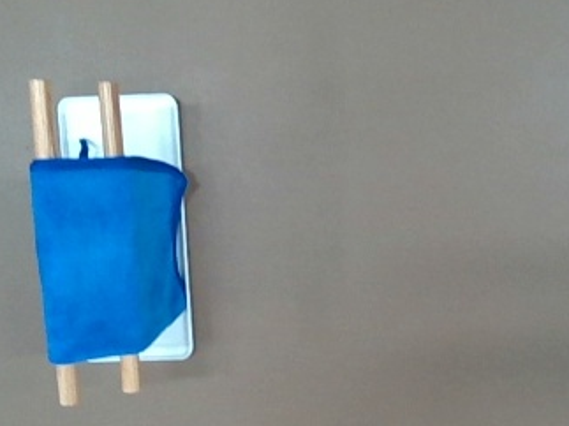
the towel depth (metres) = 0.529
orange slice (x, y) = orange slice not found
